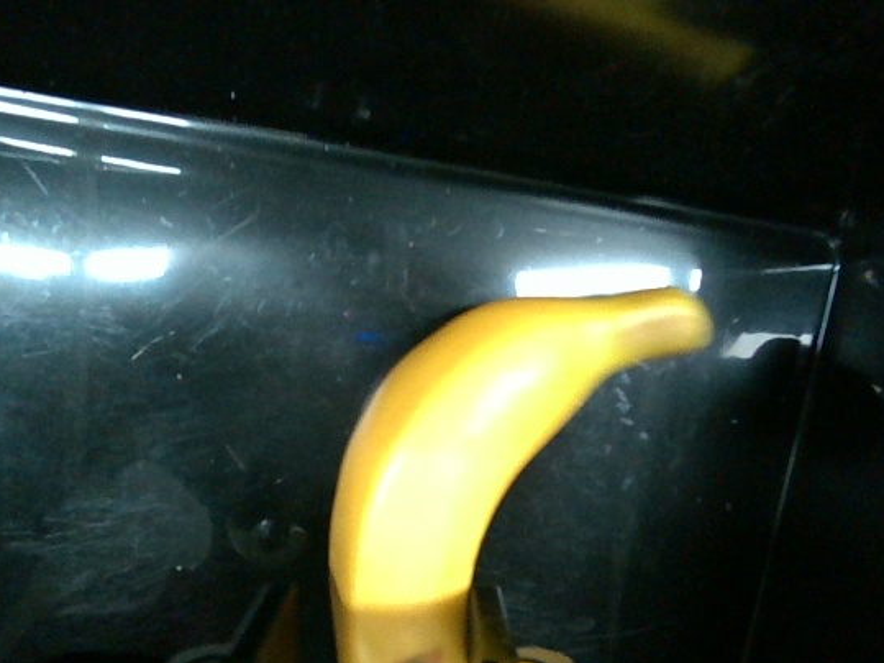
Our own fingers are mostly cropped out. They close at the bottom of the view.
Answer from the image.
Q: lateral offset of the banana near (455, 475) from the end effector's fingertips.
Answer:
0.018 meters to the right.
What's the depth to the banana near (455, 475)?
Answer:
0.143 meters.
